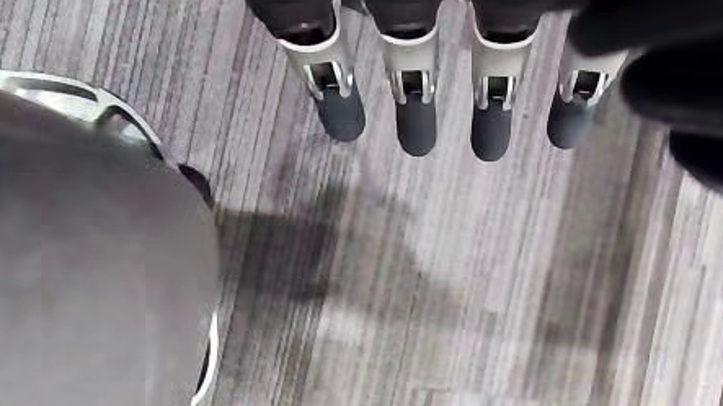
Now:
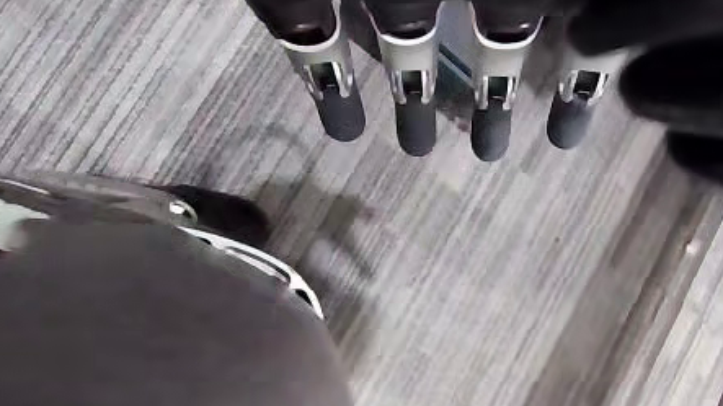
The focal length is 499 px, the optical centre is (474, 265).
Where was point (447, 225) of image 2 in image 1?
hidden
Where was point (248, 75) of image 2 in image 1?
[128, 32]
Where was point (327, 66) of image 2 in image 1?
on the gripper
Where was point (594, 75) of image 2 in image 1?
on the gripper
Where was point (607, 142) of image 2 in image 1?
out of view
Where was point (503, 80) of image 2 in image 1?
on the gripper
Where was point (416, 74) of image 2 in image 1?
on the gripper
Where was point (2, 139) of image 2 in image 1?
out of view
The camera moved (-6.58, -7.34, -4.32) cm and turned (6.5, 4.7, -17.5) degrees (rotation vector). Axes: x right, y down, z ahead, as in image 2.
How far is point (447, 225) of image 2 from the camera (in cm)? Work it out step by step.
In image 1: hidden, so can't triangulate
Depth ≈ 69.4 cm
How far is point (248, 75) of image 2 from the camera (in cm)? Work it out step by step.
In image 1: (128, 32)
Lens distortion: small
Corrected for the turn = (128, 32) rotated by (-6.5, -4.7, 17.5) degrees = (166, -11)
Parallax in y = -11 - 75 = -86 px
Pixels from centre = -11 - 265 = -276 px
Depth = (focal length · move down - pixels from centre · move ahead) / parallax = (499 · (-7.34) - (-276) · (-4.32)) / (-86) = (-3662.66 - 1192.32) / (-86) = -4854.98 / (-86) = 56.5 cm
